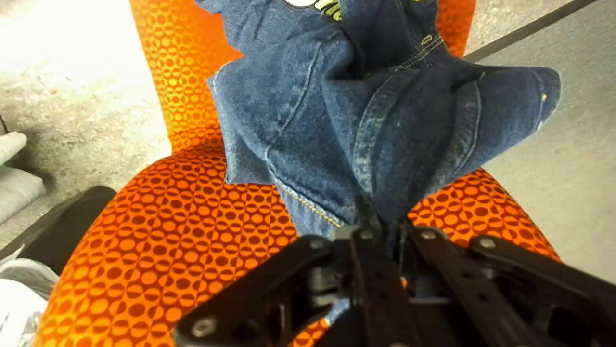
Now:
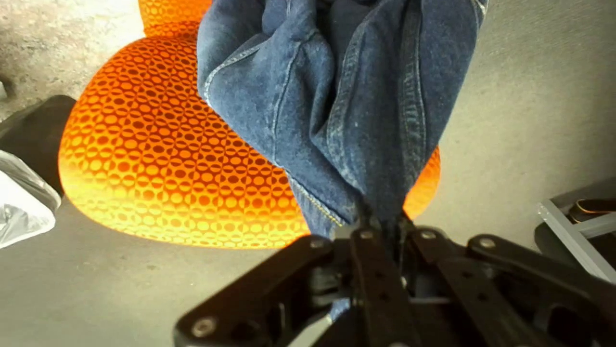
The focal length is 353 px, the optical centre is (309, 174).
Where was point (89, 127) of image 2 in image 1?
[67, 322]
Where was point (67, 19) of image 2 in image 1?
[105, 113]
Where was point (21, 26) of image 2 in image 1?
[62, 123]
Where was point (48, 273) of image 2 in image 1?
out of view
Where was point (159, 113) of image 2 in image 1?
[166, 283]
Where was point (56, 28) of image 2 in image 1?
[94, 122]
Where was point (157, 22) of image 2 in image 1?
[181, 129]
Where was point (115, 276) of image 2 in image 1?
out of view
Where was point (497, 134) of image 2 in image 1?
[579, 196]
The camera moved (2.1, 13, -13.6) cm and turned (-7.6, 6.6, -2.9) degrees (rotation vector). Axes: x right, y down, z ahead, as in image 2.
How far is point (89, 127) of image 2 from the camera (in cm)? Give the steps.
Same point in image 1: (67, 322)
Lens distortion: small
Without the rotation = (67, 322) rotated by (7.6, -6.6, 2.9) degrees = (8, 266)
Shift in y = 266 - 127 = 139 px
Pixels from centre = 266 - 174 = 92 px
Depth = (focal length * move down - pixels from centre * move ahead) / shift = (353 * 13 - 92 * (-13.6)) / 139 = (4589 - (-1251.2)) / 139 = 5840.2 / 139 = 42.0 cm
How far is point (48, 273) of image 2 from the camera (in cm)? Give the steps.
Same point in image 1: out of view, so can't triangulate
Depth by eye: about 186.0 cm
